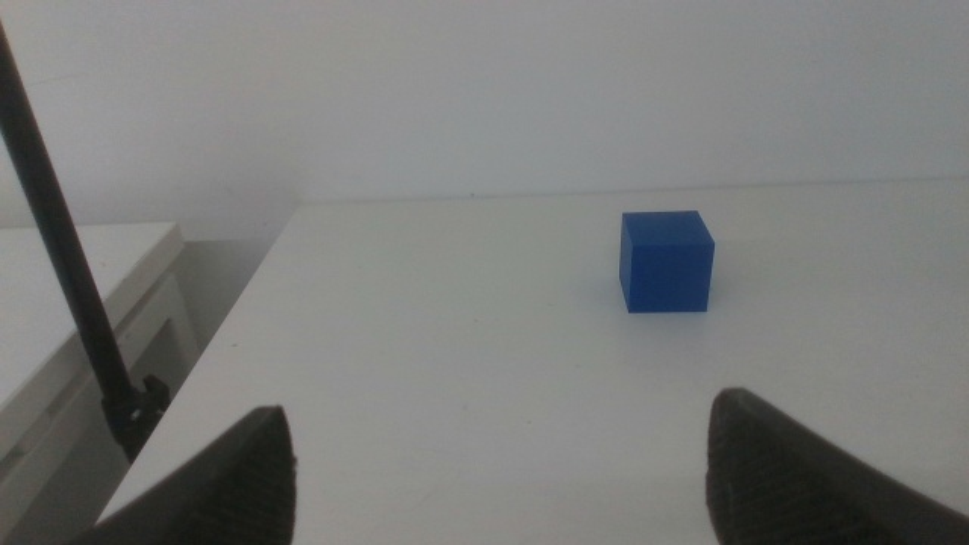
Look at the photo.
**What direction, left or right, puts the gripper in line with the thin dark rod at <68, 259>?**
Easy: left.

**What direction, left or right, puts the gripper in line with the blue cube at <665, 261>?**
Easy: right.

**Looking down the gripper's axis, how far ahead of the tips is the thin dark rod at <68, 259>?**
Roughly 29.4 centimeters ahead of the tips.

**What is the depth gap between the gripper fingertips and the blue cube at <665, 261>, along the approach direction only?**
31.6 centimeters.

